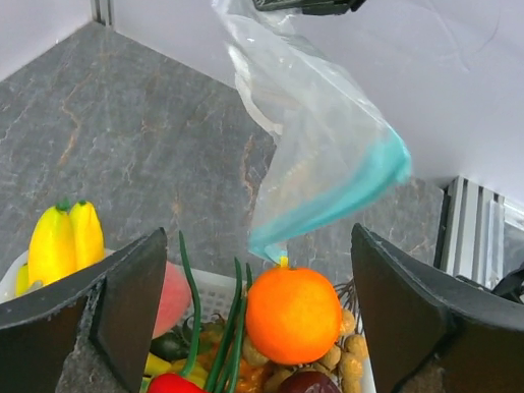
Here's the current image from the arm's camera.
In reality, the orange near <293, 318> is 0.071 metres wide.
